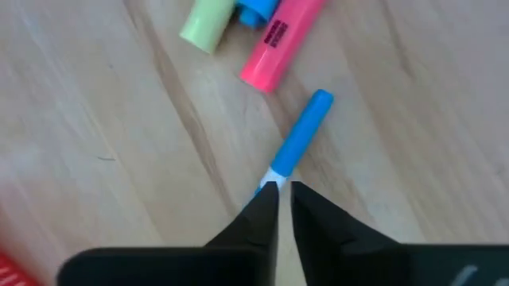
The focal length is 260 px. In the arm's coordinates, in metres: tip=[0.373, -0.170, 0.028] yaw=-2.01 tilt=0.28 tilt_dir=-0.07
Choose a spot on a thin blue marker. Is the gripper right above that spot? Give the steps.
Thin blue marker: at (296, 144)
Spot straight below the gripper: (281, 178)
Offset right in the image ≈ 0.008 m
Offset up in the image ≈ 0.018 m
Image right, in the arm's axes = (cos(yaw), sin(yaw)) = (cos(-2.01), sin(-2.01)) = (-0.425, -0.905)
Image up, in the arm's axes = (-sin(yaw), cos(yaw)) = (0.905, -0.425)
Move = offset right × image right + offset up × image up = 0.008 × (-0.425, -0.905) + 0.018 × (0.905, -0.425) = (0.013, -0.015) m
Target = tip + move = (0.373, -0.170) + (0.013, -0.015) = (0.386, -0.185) m
Length of the move = √(0.013² + (-0.015)²) = 0.01985 m
Lined up (within 0.02 m)? 0.01985 < 0.02, so yes
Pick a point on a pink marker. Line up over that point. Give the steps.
Pink marker: at (296, 15)
Spot straight below the gripper: (281, 178)
Offset right in the image ≈ 0.007 m
Offset up in the image ≈ 0.079 m
Image right, in the arm's axes = (cos(yaw), sin(yaw)) = (cos(-2.01), sin(-2.01)) = (-0.425, -0.905)
Image up, in the arm's axes = (-sin(yaw), cos(yaw)) = (0.905, -0.425)
Move = offset right × image right + offset up × image up = 0.007 × (-0.425, -0.905) + 0.079 × (0.905, -0.425) = (0.069, -0.040) m
Target = tip + move = (0.373, -0.170) + (0.069, -0.040) = (0.442, -0.210) m
Length of the move = √(0.069² + (-0.040)²) = 0.080 m
Lined up already (within 0.02 m)? 0.080 ≥ 0.02, so no
